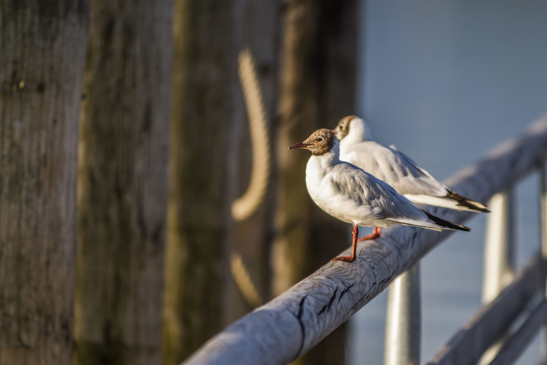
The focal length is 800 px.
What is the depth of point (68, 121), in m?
1.446
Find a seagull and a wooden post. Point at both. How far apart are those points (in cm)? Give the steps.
Seagull: at (358, 193), depth ≈ 115.6 cm
Wooden post: at (499, 247), depth ≈ 207.0 cm
Offset in the image plane ≈ 48.8 cm
Depth offset = 207.0 - 115.6 = 91.4 cm
Distance = sqrt(offset in the image plane^2 + depth offset^2) = sqrt(48.8^2 + 91.4^2) = 103.6 cm
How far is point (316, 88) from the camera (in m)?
2.680
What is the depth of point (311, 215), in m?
2.698
